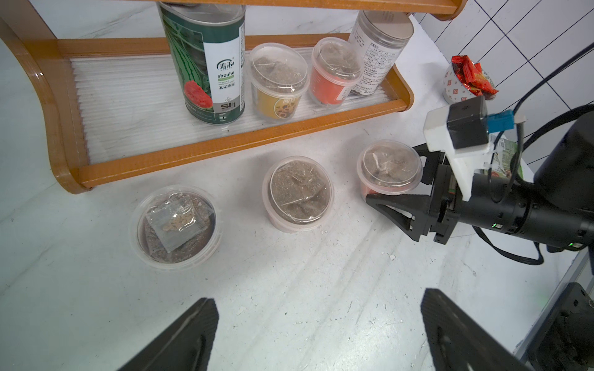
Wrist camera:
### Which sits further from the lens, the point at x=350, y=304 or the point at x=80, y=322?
My answer is the point at x=350, y=304.

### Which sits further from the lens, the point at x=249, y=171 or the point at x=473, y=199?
My answer is the point at x=249, y=171.

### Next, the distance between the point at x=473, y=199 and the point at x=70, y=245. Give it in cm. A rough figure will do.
The distance is about 40 cm.

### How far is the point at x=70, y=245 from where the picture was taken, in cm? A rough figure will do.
Estimated at 19 cm.

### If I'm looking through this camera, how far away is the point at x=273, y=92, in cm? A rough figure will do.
Estimated at 25 cm.

